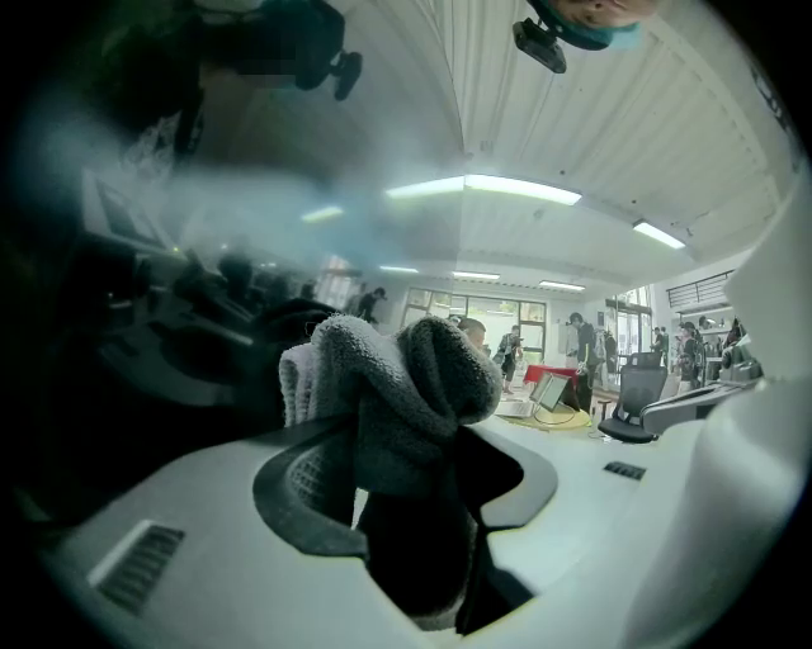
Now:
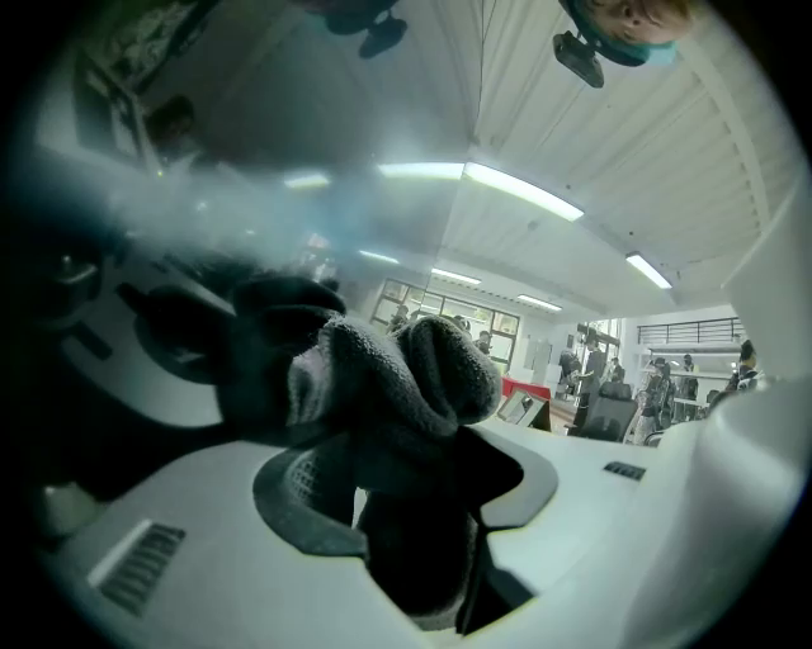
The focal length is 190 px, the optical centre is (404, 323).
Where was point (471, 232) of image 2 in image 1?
[481, 232]
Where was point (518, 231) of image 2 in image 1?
[525, 222]
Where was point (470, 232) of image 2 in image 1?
[480, 232]
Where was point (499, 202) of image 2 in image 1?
[501, 200]
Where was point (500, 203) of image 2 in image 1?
[502, 201]
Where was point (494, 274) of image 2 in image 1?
[511, 267]
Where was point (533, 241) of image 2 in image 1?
[542, 229]
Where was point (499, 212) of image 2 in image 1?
[503, 209]
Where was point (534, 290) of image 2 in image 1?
[554, 275]
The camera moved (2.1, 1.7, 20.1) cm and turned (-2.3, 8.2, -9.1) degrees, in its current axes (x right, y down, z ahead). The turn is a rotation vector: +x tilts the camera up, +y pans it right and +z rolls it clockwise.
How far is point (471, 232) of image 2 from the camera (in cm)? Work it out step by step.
Same point in image 1: (481, 232)
Lens distortion: too large to triangulate
Estimated depth ≈ 291.1 cm
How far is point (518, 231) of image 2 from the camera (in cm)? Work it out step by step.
Same point in image 1: (525, 222)
Lens distortion: too large to triangulate
Estimated depth ≈ 250.4 cm
